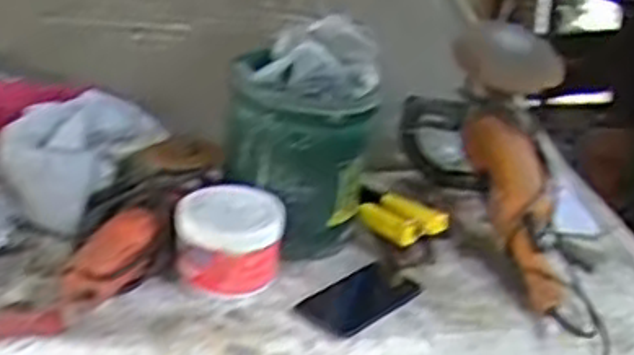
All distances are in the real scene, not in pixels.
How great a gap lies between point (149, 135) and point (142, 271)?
0.257 m

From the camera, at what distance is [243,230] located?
100.7 centimetres

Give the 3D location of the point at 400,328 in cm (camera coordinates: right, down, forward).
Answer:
(8.7, 15.8, 100.9)

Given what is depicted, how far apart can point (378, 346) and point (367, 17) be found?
122.6cm

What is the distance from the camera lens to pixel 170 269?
40.76 inches

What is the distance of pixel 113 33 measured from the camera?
1.461m

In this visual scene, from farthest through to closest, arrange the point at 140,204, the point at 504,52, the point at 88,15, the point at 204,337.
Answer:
the point at 88,15 > the point at 504,52 > the point at 140,204 > the point at 204,337

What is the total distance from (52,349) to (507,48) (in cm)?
66.4

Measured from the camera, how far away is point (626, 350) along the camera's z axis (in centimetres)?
110.5

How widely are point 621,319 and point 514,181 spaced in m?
0.211

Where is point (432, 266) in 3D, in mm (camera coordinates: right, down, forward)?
(138, 106, 1143)

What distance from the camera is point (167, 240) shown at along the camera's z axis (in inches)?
39.83

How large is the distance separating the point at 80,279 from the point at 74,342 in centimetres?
6.2

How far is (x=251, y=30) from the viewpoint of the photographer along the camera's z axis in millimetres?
1494

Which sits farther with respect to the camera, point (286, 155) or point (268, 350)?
point (286, 155)

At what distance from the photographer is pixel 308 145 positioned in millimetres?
1057

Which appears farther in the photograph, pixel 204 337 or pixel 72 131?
pixel 72 131

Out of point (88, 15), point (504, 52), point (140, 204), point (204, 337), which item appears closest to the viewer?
point (204, 337)

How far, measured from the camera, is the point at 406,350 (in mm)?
999

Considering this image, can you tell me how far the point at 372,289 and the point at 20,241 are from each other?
39.9 centimetres

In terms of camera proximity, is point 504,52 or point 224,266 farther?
point 504,52

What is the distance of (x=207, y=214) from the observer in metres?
1.018

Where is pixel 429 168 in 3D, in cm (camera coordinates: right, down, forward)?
(16.0, -1.3, 136.6)
